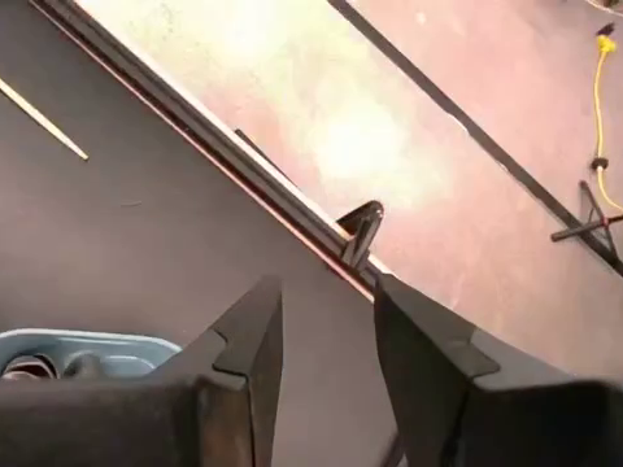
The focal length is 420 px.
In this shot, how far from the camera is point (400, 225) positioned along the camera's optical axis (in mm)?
1555

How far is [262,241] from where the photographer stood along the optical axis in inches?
16.32

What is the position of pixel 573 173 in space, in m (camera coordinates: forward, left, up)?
(2.035, -1.214, 0.281)

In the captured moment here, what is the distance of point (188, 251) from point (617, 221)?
2.199 metres

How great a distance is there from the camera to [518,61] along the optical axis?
2078 mm

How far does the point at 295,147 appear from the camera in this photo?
1444 millimetres

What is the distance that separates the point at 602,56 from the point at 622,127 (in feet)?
1.408

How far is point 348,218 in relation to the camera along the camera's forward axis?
0.454 meters

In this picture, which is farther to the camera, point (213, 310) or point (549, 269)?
point (549, 269)

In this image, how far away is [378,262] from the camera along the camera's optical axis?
0.443 metres

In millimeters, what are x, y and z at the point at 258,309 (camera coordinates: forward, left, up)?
(84, 11, -15)

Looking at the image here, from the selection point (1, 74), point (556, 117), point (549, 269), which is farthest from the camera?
point (556, 117)

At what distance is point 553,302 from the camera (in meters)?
1.789

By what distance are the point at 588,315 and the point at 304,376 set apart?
6.188ft

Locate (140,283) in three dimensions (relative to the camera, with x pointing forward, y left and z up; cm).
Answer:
(35.9, 14.8, -4.3)

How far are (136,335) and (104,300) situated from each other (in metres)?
0.040

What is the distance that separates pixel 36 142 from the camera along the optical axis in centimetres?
35.0

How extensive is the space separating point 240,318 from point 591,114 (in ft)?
8.652

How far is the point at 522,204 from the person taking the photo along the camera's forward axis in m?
1.843

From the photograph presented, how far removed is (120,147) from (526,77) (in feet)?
7.136

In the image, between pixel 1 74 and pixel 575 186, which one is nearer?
pixel 1 74

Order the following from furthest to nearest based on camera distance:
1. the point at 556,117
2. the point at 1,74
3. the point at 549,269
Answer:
the point at 556,117, the point at 549,269, the point at 1,74

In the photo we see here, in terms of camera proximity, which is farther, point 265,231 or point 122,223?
point 265,231
